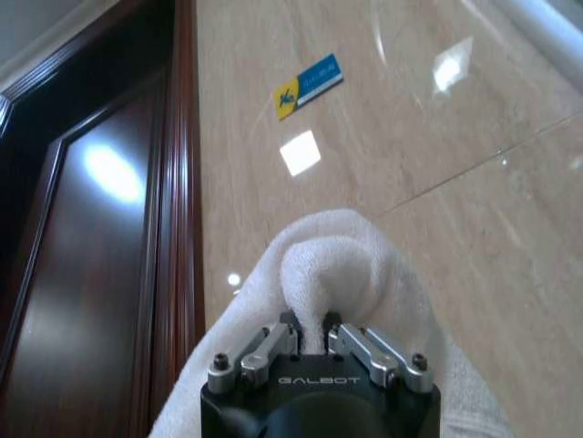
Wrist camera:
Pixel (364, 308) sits 199 mm from the camera.
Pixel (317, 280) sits 191 mm from the camera.
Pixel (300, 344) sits 183 mm from the camera.
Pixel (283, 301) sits 205 mm from the camera.
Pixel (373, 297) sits 200 mm from the camera.
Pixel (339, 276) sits 196 mm from the camera.
